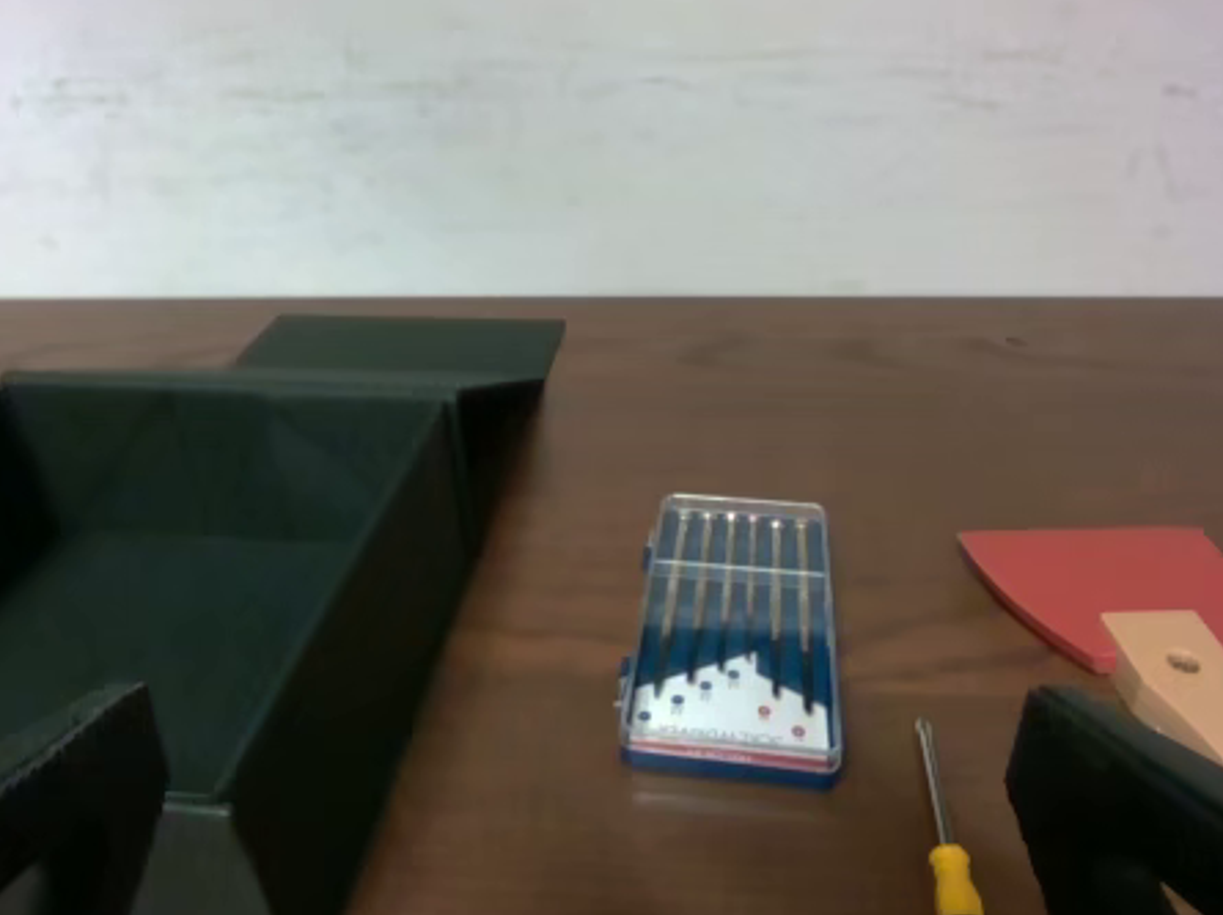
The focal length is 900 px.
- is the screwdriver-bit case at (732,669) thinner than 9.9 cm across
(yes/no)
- yes
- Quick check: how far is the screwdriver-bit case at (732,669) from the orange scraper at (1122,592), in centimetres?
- distance from the screwdriver-bit case at (732,669) to the orange scraper at (1122,592) is roughly 15.0 cm
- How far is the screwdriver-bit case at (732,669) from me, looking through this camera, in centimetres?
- Looking through the camera, the screwdriver-bit case at (732,669) is about 31.3 cm away.
